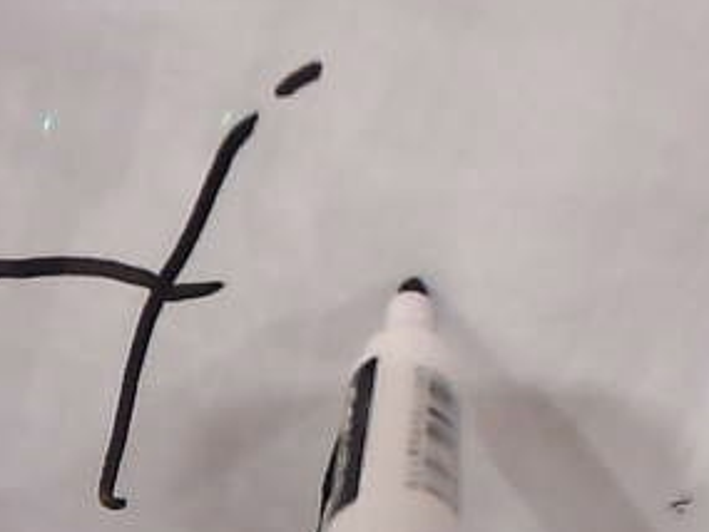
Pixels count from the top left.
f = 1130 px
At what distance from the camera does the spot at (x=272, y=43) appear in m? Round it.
0.17 m

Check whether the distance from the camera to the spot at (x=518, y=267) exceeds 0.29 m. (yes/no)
No

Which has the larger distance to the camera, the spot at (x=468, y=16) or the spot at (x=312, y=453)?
The spot at (x=312, y=453)

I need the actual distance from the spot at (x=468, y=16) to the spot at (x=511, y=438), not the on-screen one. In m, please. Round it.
0.06 m

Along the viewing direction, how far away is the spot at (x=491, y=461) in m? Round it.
0.17 m

